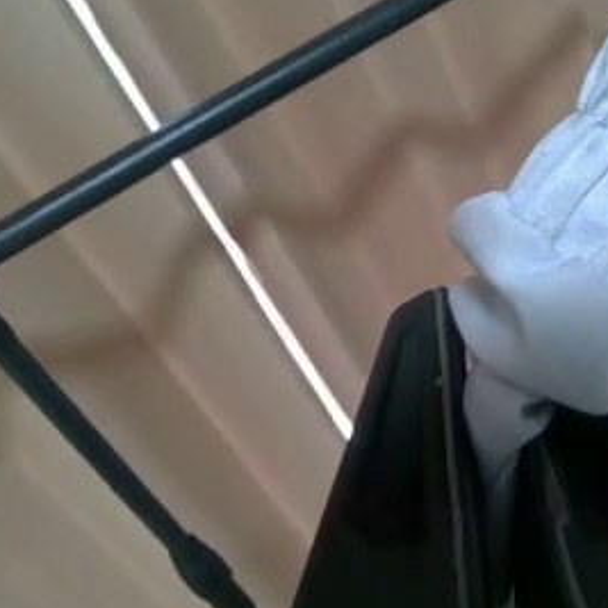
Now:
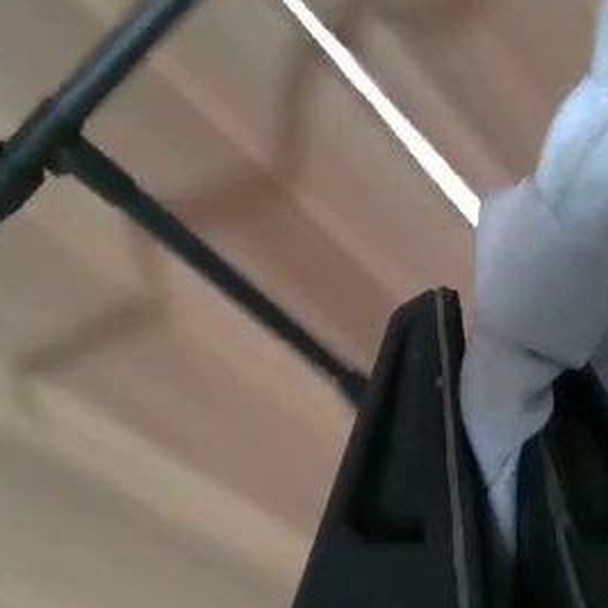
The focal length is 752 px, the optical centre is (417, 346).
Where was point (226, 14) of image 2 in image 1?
[132, 190]
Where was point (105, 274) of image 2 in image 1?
out of view
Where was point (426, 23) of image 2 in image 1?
[312, 231]
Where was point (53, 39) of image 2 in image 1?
out of view
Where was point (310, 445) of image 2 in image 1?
[123, 602]
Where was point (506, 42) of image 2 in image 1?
[378, 257]
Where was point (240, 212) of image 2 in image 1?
[102, 364]
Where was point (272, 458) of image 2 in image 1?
out of view
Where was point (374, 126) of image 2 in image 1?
[249, 309]
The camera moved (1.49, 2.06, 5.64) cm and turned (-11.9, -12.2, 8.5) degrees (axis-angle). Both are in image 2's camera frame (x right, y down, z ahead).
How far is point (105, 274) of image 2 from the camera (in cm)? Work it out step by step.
Same point in image 1: out of view, so can't triangulate
Depth by eye ≈ 70.5 cm
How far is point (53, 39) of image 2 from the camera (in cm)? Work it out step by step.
Same point in image 1: out of view, so can't triangulate
Depth by eye ≈ 57.8 cm
